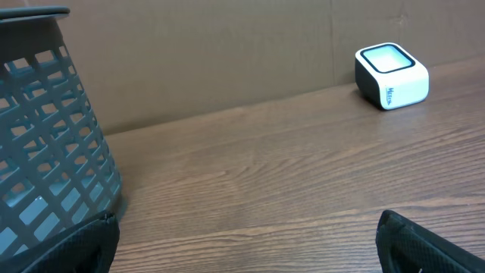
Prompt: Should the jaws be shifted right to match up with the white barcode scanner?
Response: yes

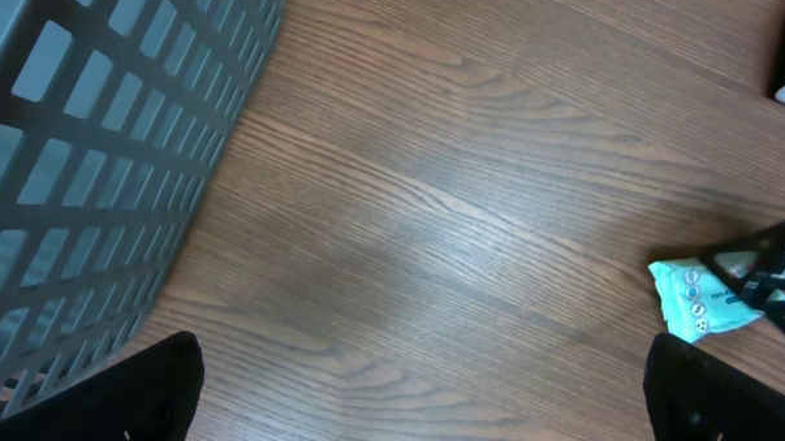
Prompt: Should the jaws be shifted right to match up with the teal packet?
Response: yes

